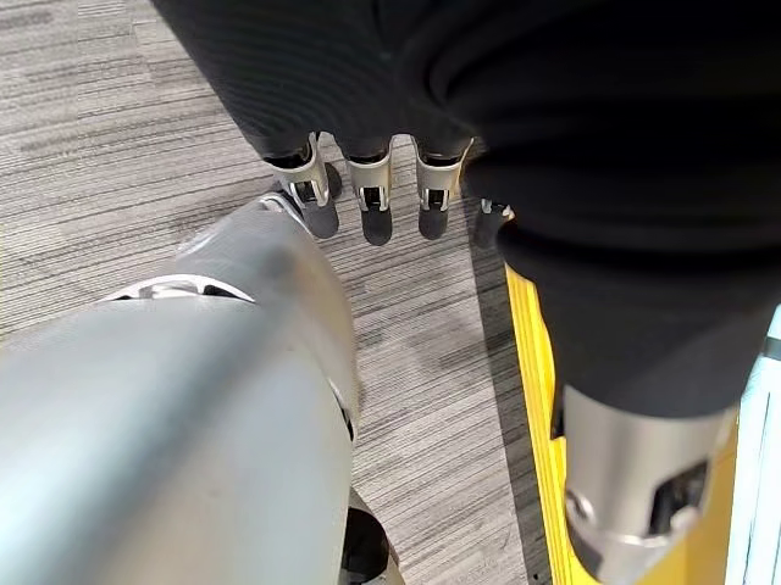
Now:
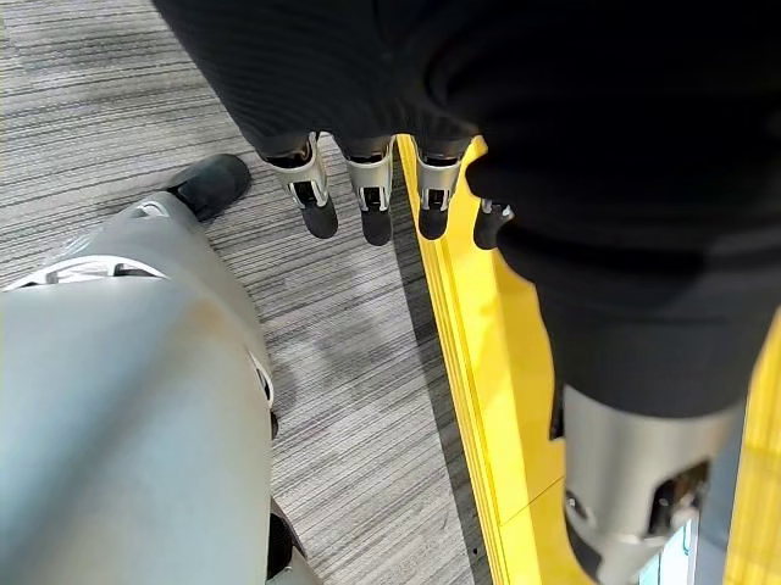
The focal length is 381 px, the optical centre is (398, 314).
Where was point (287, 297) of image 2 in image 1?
[365, 300]
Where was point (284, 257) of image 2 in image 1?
[366, 261]
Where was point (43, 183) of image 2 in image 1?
[164, 186]
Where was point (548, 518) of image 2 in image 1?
hidden
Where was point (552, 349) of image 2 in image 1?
on the gripper
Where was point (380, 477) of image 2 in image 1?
[442, 486]
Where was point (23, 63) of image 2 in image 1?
[153, 78]
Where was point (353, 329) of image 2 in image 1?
[425, 335]
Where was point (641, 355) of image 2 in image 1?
on the gripper
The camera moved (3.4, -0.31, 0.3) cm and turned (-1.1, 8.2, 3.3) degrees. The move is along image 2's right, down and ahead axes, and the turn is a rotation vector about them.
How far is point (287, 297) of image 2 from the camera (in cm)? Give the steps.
Same point in image 1: (365, 300)
Lens distortion: small
With the camera's turn undone = (365, 300) rotated by (1.1, -8.2, -3.3) degrees = (308, 296)
Shift in x = 308 - 287 = 21 px
Pixels from centre = 308 - 398 = -90 px
Depth = (focal length * move right - pixels from centre * move ahead) / shift = (381 * 3.4 - (-90) * 0.3) / 21 = (1295.4 - (-27)) / 21 = 1322.4 / 21 = 63.0 cm
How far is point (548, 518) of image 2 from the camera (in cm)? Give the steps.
Same point in image 1: hidden, so can't triangulate
Estimated depth ~ 72.4 cm
